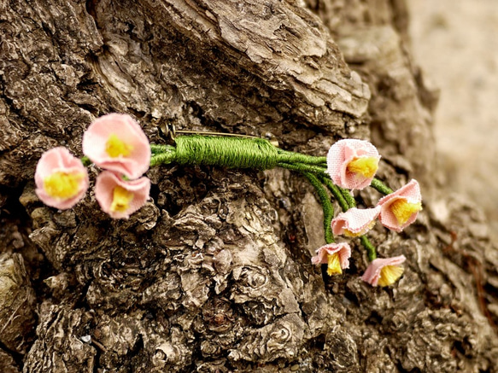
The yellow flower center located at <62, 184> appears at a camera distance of 19.9 cm.
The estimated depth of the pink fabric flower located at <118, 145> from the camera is 20.1 cm.
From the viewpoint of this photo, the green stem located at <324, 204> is 23.6 cm away.
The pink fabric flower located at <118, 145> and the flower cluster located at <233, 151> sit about 4.1 cm from each other.
